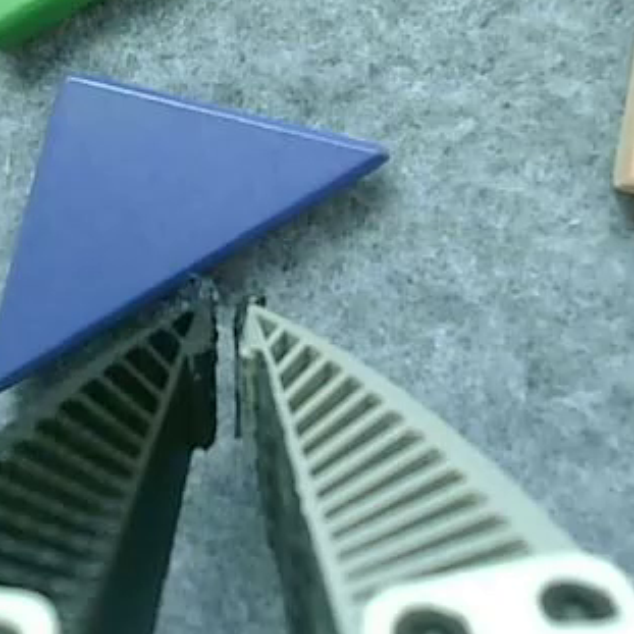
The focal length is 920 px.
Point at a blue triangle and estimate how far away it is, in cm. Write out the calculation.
Location: (157, 200)
Edges: (69, 76), (187, 276)
Apparent size = √((187 - 69)² + (276 - 76)²) = 232 px
Actual size ≈ 3.3 cm
Distance from the camera = focal length × actual size / apparent size = 920 × 3.3 / 232 = 13.1 cm
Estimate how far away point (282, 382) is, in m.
0.108
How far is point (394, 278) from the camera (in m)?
0.133
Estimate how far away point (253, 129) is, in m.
0.127
